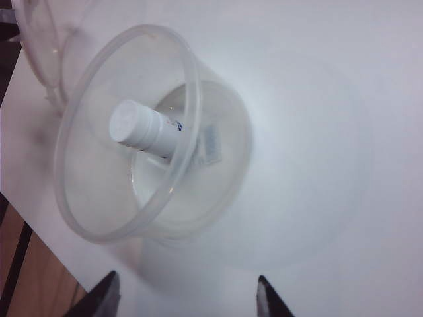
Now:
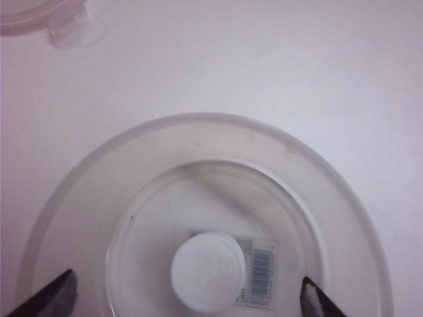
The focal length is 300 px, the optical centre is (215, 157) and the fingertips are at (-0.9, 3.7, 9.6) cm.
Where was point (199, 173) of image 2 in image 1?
[169, 101]
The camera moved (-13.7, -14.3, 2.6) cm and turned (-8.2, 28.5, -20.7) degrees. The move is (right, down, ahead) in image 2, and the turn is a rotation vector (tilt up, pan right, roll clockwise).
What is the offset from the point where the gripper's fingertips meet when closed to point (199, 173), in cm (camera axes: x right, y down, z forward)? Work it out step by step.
In image 1: (169, 101)
Lens distortion: small
Without the rotation = (169, 101) rotated by (8.2, -28.5, 20.7) degrees = (26, -11)
Disparity in y = -11 - 173 = -184 px
Pixels from centre = -11 - 157 = -168 px
Depth = (focal length × move down - pixels from centre × move ahead) / disparity = (300 × (-14.3) - (-168) × 2.6) / (-184) = (-4290 - (-436.8)) / (-184) = -3853.2 / (-184) = 20.9 cm
Right of the camera = (x - centre x) × depth / focal length = (199 - 215) × 20.9 / 300 = -1.1 cm
Down from the camera = (y - centre y) × depth / focal length = (173 - 157) × 20.9 / 300 = 1.1 cm
Offset = (right, down, depth) - fingertips = (-1.1, 1.1, 20.9) - (-0.9, 3.7, 9.6) = (-0.2, -2.6, 11.3) cm
Between the fingers? no
